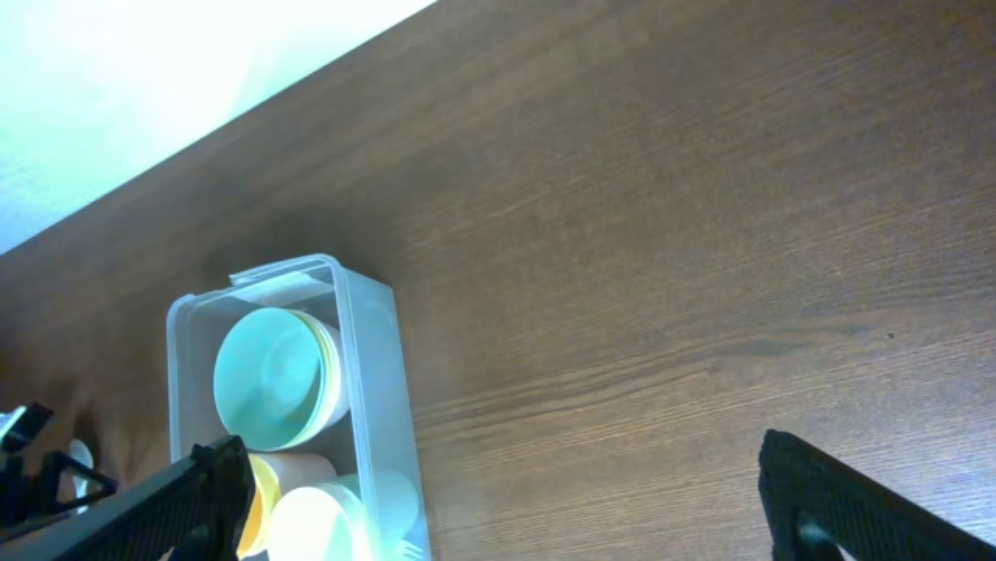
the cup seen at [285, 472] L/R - Left.
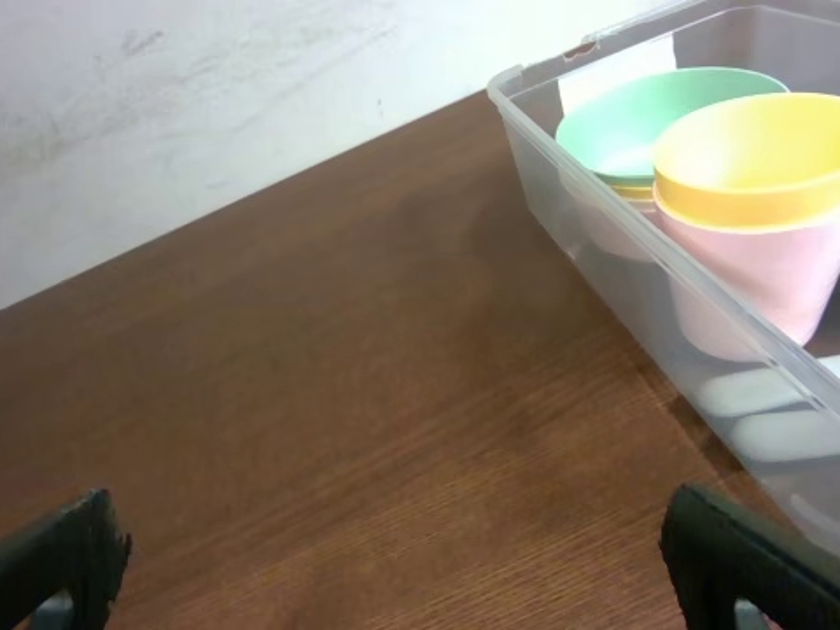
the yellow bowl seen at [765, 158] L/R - Right.
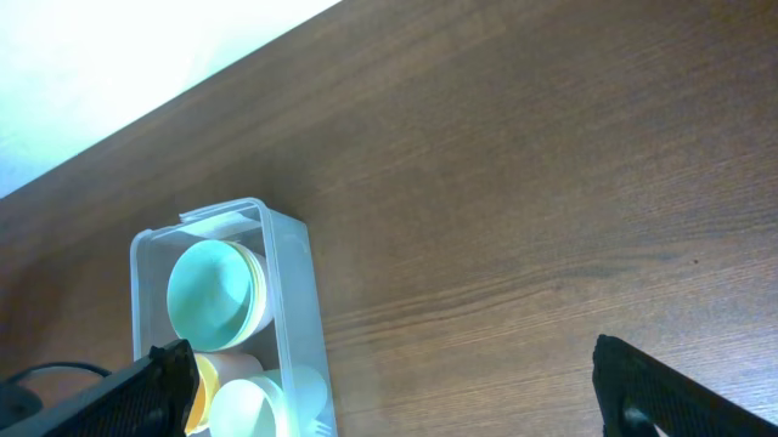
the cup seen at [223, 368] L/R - Left.
